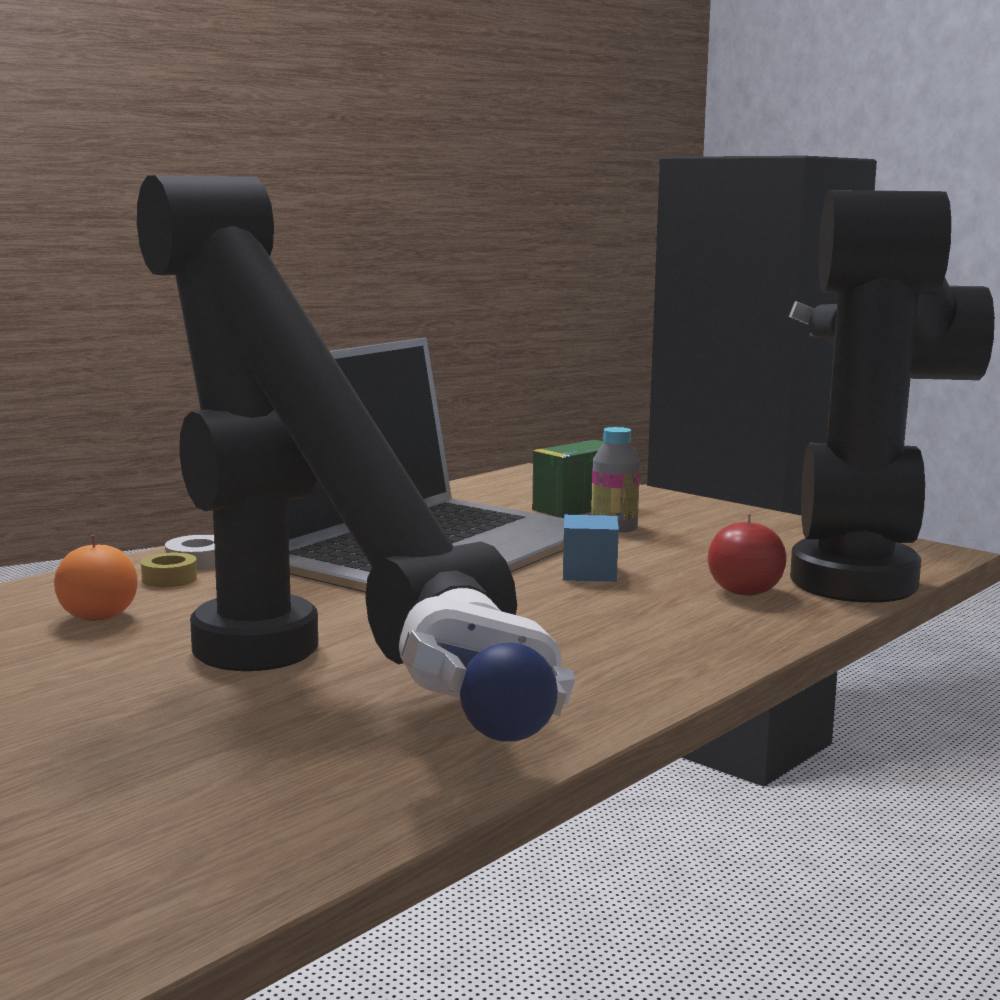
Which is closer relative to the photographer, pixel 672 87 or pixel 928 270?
pixel 928 270

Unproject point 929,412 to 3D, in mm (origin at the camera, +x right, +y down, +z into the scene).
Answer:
(1410, -287, 4229)

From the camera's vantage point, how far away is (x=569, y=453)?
147.7cm

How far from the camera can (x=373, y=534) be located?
93.6 centimetres

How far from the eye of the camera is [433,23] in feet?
14.390

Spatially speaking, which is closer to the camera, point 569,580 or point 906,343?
point 906,343

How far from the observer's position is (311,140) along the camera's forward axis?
4257 mm

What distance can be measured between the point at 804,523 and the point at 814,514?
53 mm

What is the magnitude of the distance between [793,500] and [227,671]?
168.9 centimetres

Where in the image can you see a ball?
[509,692]

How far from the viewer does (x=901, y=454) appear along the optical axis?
1189mm

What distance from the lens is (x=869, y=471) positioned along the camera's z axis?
3.863 feet

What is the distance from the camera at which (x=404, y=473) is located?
961mm

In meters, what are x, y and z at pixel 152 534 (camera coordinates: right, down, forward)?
(-1.151, 0.114, 4.266)

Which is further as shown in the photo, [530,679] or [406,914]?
[406,914]

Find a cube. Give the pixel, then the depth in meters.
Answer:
(590,548), 1.234 meters

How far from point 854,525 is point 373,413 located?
1.737 feet

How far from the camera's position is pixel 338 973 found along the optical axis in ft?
6.485

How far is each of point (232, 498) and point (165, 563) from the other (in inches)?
11.77
